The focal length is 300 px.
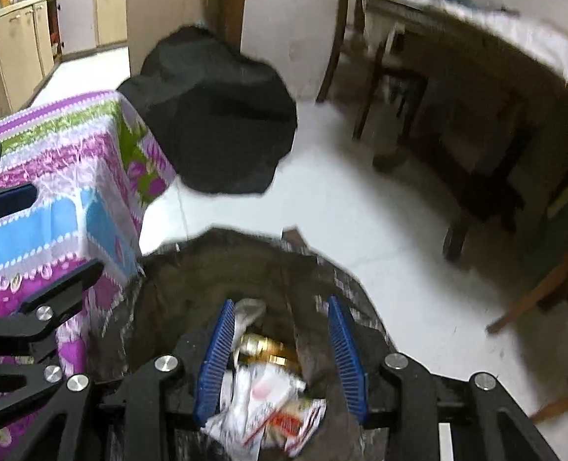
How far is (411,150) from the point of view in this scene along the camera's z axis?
3.554 ft

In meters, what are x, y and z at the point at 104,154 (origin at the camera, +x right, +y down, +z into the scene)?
(-0.226, -0.097, 0.328)

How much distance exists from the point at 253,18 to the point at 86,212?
4.464ft

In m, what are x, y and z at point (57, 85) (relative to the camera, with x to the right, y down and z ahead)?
(-1.805, -1.164, 1.708)

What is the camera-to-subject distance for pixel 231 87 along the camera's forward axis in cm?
106.0

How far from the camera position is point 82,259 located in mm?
221

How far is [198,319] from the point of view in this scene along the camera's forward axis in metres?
0.353

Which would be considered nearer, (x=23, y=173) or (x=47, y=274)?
(x=47, y=274)

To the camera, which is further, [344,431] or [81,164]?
[81,164]

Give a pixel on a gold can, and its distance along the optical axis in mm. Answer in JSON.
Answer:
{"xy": [264, 345], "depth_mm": 394}

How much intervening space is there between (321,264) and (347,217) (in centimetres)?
79.7

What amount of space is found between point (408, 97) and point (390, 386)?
1732mm

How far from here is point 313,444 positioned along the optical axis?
9.68 inches

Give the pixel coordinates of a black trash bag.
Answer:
[324,291]

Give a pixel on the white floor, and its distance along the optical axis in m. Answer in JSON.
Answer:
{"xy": [378, 222], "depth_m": 1.038}

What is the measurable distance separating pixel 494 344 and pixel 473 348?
101mm

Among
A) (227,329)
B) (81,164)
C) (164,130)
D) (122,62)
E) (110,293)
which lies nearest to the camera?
(227,329)

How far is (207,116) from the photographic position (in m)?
1.029

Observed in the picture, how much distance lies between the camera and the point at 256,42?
1291mm

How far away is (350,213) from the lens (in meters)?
1.049
